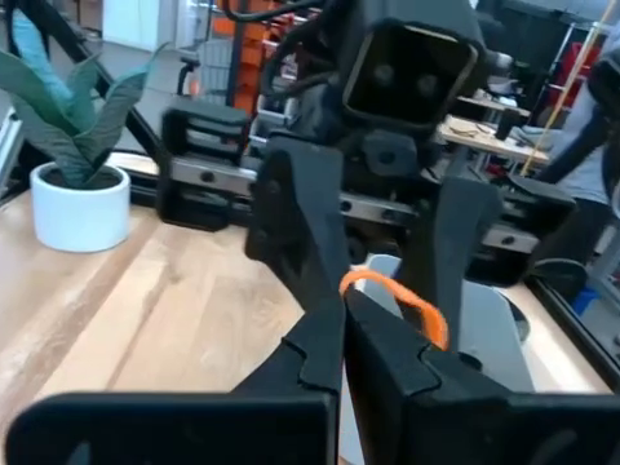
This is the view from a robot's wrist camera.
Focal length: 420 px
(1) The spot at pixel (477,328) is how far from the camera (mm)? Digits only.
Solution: 423
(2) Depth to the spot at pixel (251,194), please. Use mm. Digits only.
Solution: 180
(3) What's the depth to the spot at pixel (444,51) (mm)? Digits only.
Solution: 162
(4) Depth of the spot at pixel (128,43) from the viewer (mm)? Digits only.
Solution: 4773
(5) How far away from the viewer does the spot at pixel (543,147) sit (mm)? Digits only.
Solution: 2264
